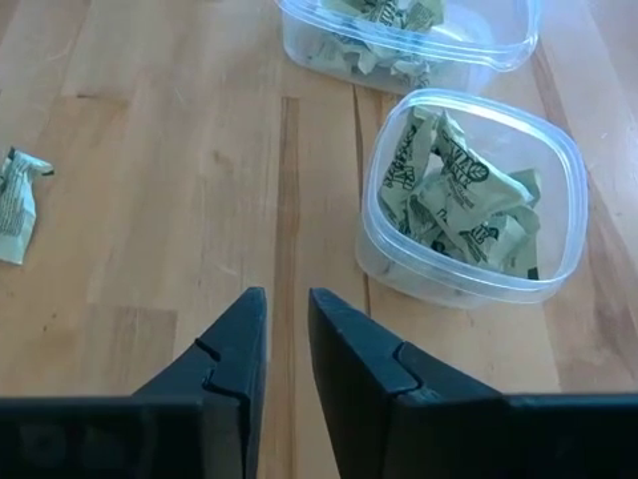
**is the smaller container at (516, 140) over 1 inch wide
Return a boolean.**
True

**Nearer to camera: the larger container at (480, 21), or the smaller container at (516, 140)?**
The smaller container

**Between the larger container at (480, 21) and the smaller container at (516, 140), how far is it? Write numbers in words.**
Six inches

